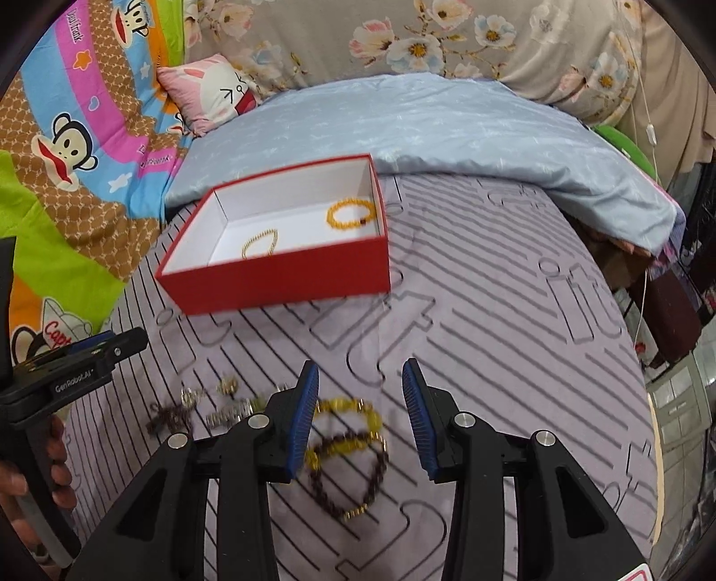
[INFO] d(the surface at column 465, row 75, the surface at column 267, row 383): 124.0 cm.
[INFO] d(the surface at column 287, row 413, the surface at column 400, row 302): 18.0 cm.
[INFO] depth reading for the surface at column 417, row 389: 9.7 cm.
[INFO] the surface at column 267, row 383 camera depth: 21.4 cm.
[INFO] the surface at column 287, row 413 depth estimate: 8.1 cm.
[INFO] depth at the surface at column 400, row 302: 24.8 cm.
